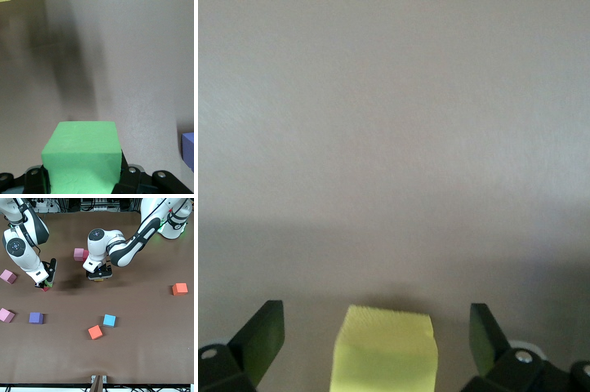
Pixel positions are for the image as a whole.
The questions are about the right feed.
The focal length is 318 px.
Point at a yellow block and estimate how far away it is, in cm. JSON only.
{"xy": [383, 349], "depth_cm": 17.2}
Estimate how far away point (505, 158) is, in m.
0.227
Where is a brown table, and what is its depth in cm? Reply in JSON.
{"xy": [395, 122], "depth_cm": 22.8}
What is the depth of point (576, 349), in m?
0.228
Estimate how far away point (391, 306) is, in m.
0.229
